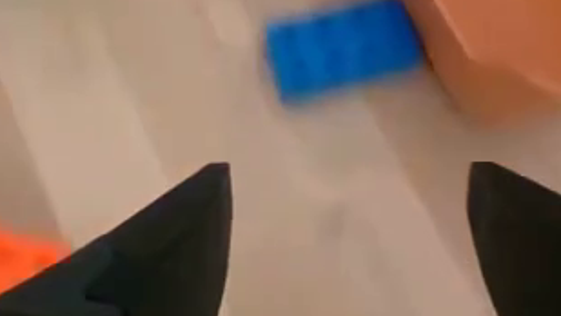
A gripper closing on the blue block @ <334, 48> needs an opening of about 0.033 m.
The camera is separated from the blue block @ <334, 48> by 0.249 m.
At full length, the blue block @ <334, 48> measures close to 0.065 m.
